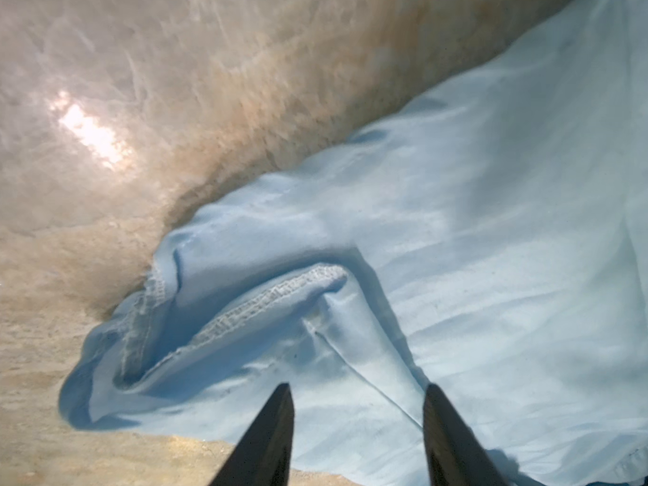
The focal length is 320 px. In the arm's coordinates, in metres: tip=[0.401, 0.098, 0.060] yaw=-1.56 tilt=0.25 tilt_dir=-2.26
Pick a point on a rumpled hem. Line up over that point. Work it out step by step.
Rumpled hem: pixel (254, 303)
Going straight down, the gripper lands at: (335, 290)
Offset right in the picture ≈ -0.031 m
Offset up in the picture ≈ 0.000 m
Picture right, in the arm's axes = (cos(yaw), sin(yaw)) = (cos(-1.56), sin(-1.56)) = (0.011, -1.000)
Picture up, in the arm's axes = (-sin(yaw), cos(yaw)) = (1.000, 0.011)
Move = offset right * picture right + offset up * picture up = -0.031 * (0.011, -1.000) + 0.000 * (1.000, 0.011) = (0.000, 0.031) m
Target = tip + move = (0.401, 0.098) + (0.000, 0.031) = (0.401, 0.129) m
Length of the move = sqrt(0.000^2 + 0.031^2) = 0.031 m
Lined up to begin with (within 0.02 m)? 0.031 >= 0.02, so no
